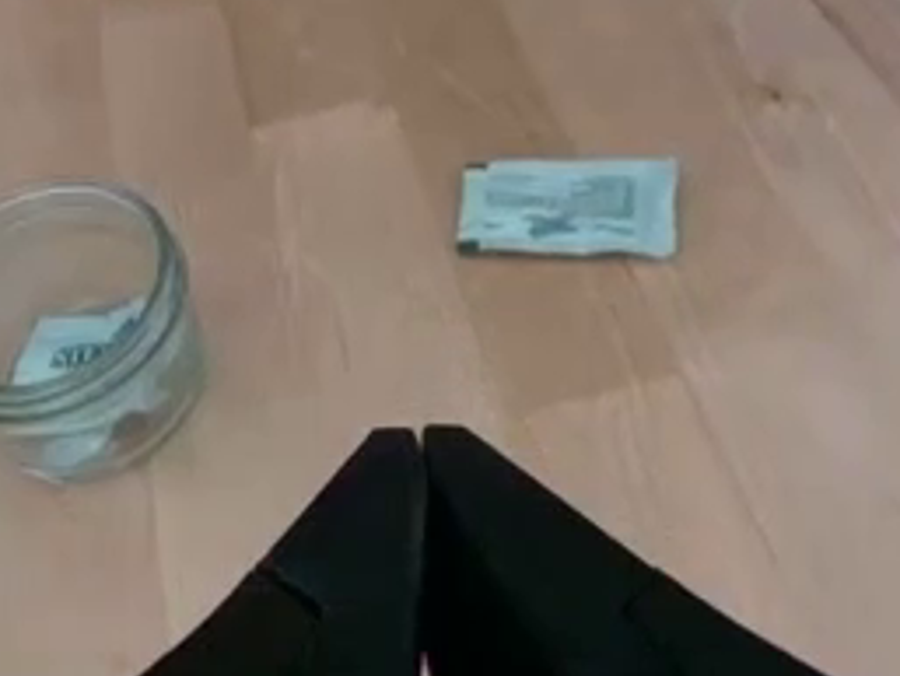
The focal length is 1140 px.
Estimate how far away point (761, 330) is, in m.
0.30
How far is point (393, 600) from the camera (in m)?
0.07
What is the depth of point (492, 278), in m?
0.32
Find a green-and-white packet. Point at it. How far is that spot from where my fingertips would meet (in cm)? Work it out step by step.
Where the fingertips would meet: at (389, 484), depth ≈ 11.0 cm
Green-and-white packet: at (541, 204), depth ≈ 33.2 cm
Ahead = object depth − fingertip depth = 33.2 − 11.0 = 22.2 cm
Right of the fingertips ≈ 6.5 cm
Down from the fingertips ≈ -4.3 cm
Distance = √(ahead² + right² + down²) = √(22.2² + 6.5² + (-4.3)²) = 23.5 cm
